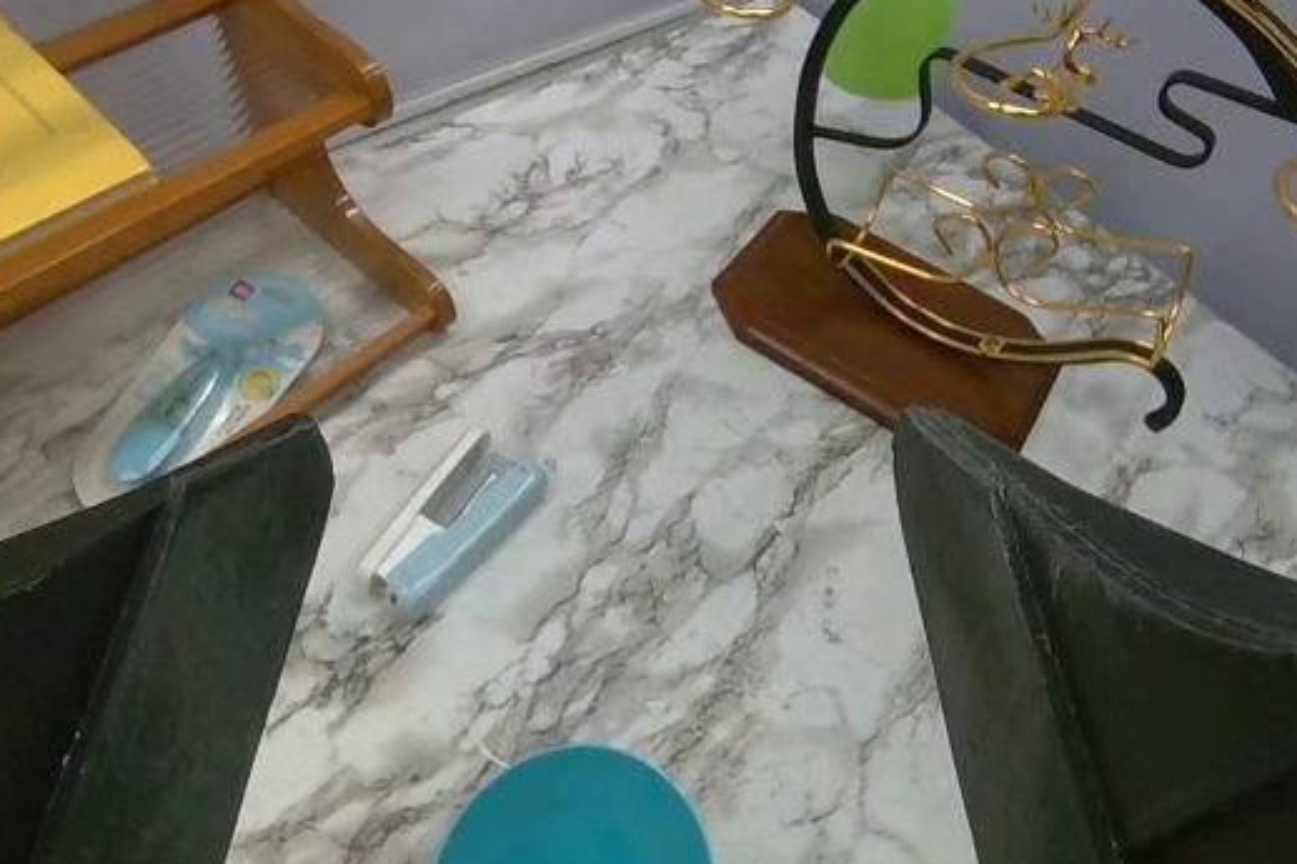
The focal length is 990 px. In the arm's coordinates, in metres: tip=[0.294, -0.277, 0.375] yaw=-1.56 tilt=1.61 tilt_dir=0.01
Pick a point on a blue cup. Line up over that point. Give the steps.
Blue cup: at (579, 822)
Spot straight below the gripper: (555, 832)
Error right in the image ~ 0.007 m
Error up in the image ~ 0.003 m
Image right, in the arm's axes = (cos(yaw), sin(yaw)) = (cos(-1.56), sin(-1.56)) = (0.011, -1.000)
Image up, in the arm's axes = (-sin(yaw), cos(yaw)) = (1.000, 0.011)
Move = error right * image right + error up * image up = 0.007 * (0.011, -1.000) + 0.003 * (1.000, 0.011) = (0.003, -0.007) m
Goal = tip + move = (0.294, -0.277) + (0.003, -0.007) = (0.297, -0.284) m
Length of the move = sqrt(0.003**2 + (-0.007)**2) = 0.008 m
Already lined up (within 0.02 m)? 0.008 < 0.02, so yes
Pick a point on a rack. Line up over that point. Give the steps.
Rack: at (224, 78)
Spot straight below the gripper: (555, 832)
Error right in the image ~ -0.194 m
Error up in the image ~ 0.349 m
Image right, in the arm's axes = (cos(yaw), sin(yaw)) = (cos(-1.56), sin(-1.56)) = (0.011, -1.000)
Image up, in the arm's axes = (-sin(yaw), cos(yaw)) = (1.000, 0.011)
Move = error right * image right + error up * image up = -0.194 * (0.011, -1.000) + 0.349 * (1.000, 0.011) = (0.347, 0.198) m
Goal = tip + move = (0.294, -0.277) + (0.347, 0.198) = (0.641, -0.079) m
Length of the move = sqrt(0.347**2 + 0.198**2) = 0.400 m
Already lined up (within 0.02 m)? 0.400 >= 0.02, so no
